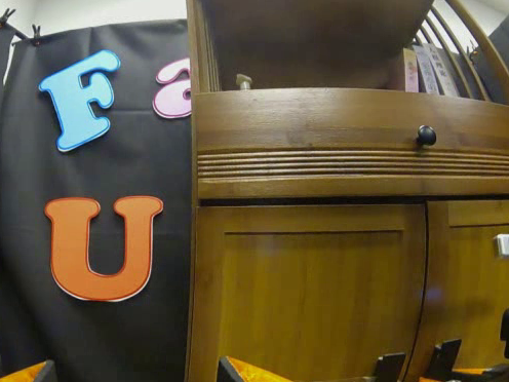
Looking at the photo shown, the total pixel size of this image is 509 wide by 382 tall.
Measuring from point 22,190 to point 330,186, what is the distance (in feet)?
2.271

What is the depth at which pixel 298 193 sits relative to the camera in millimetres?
345

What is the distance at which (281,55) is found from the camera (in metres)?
0.811

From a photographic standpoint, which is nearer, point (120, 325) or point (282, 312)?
point (282, 312)

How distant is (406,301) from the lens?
339mm

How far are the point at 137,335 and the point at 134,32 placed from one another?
3.201ft

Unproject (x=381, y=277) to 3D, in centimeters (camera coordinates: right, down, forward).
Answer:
(14.9, 10.2, 34.1)

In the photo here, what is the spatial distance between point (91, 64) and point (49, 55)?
0.161 metres

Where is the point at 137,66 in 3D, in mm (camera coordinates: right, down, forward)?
(-300, -408, 827)

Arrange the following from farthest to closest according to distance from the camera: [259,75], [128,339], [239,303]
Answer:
[259,75] > [128,339] > [239,303]

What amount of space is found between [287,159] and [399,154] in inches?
5.51

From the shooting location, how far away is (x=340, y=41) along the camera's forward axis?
76.3 centimetres

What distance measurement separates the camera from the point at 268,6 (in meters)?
0.652

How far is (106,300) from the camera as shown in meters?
0.651

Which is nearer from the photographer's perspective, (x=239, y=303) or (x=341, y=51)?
(x=239, y=303)

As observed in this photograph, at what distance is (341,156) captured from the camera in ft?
1.176

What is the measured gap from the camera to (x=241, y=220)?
1.122 ft

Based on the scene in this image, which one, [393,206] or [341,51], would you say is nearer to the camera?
[393,206]

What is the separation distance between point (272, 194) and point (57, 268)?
1.942 ft

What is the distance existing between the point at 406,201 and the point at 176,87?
2.240 ft

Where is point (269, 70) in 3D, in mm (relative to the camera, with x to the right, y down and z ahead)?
(62, -357, 824)

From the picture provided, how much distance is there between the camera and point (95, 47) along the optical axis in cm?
82.0

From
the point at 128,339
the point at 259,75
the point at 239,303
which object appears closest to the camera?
the point at 239,303
